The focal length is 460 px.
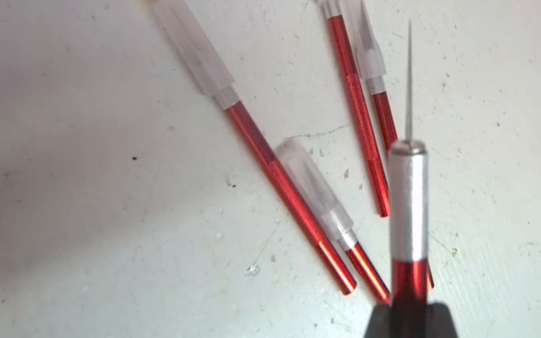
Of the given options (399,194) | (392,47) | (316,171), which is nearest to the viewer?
(399,194)

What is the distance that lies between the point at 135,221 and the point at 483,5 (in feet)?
0.69

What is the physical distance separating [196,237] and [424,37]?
14.4 centimetres

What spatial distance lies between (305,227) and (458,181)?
0.09m

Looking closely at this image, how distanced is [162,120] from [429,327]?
5.49 inches

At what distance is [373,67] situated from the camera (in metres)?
0.21

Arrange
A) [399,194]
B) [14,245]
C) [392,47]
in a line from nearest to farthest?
[399,194] < [14,245] < [392,47]

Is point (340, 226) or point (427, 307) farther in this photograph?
point (340, 226)

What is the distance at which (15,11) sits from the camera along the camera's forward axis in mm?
185

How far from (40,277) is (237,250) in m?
0.06

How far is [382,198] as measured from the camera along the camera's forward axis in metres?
0.22

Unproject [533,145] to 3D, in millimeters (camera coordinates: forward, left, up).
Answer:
(254, -160, 11)

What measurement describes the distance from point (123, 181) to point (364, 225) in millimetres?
102

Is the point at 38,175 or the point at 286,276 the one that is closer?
the point at 38,175

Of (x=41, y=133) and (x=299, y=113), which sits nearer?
(x=41, y=133)

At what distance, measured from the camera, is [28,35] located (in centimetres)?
18.6

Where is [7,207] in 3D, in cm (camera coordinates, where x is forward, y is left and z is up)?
(18.6, 8.1, -0.9)

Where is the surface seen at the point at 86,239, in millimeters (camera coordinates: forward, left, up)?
(192, 60, -20)

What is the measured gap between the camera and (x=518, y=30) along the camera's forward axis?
0.25 m

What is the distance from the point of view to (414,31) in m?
0.23

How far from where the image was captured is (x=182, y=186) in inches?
7.87

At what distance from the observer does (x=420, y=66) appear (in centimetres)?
23.2

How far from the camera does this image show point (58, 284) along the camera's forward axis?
19.0 centimetres
